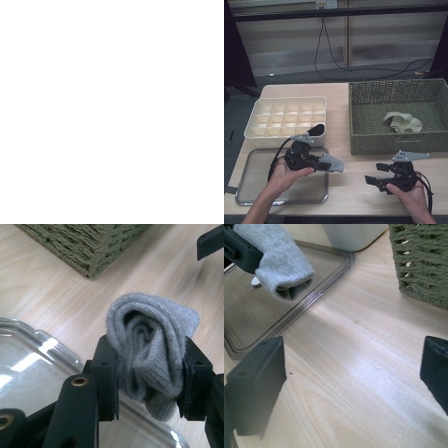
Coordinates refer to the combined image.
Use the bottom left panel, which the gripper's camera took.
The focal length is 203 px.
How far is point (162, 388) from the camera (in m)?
0.082
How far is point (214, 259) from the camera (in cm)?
30.8
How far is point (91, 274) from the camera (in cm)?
20.2
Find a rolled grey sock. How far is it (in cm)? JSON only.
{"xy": [150, 350], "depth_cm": 8.2}
